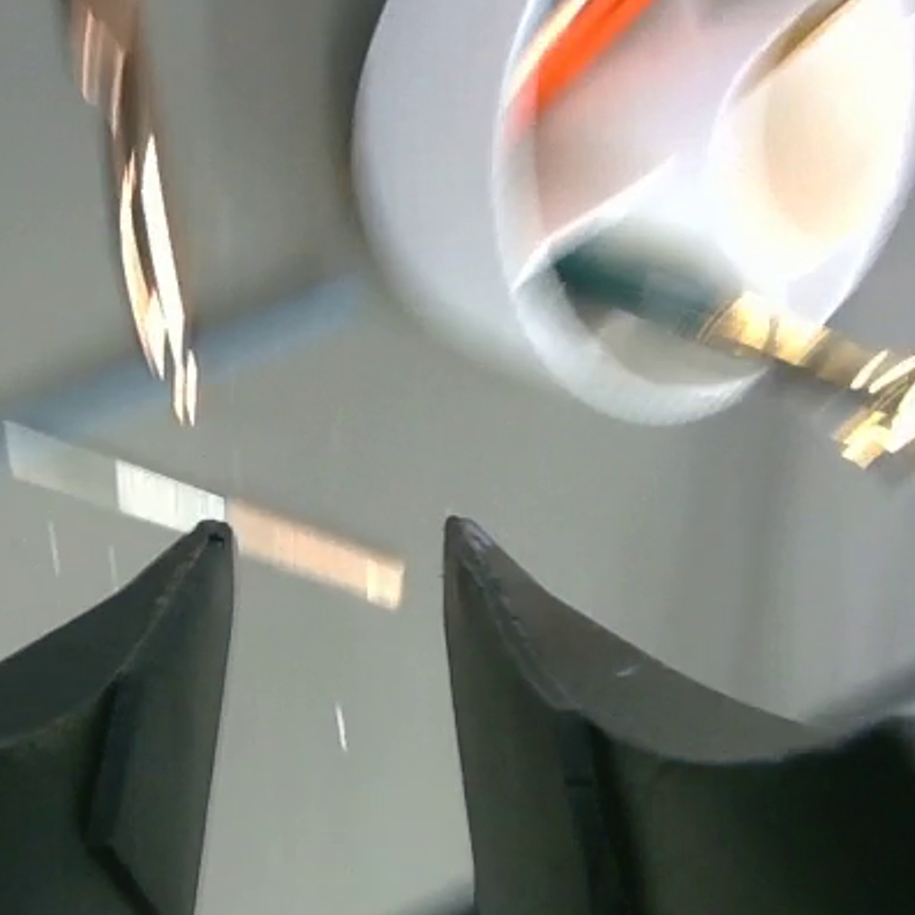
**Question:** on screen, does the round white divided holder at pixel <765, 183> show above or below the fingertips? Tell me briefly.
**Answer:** The round white divided holder at pixel <765, 183> appears above the fingertips in the photo.

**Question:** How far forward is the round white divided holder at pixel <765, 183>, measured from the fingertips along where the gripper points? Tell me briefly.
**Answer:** The round white divided holder at pixel <765, 183> is 128 mm ahead.

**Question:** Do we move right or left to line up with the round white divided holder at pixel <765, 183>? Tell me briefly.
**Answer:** For the round white divided holder at pixel <765, 183>, it's right.

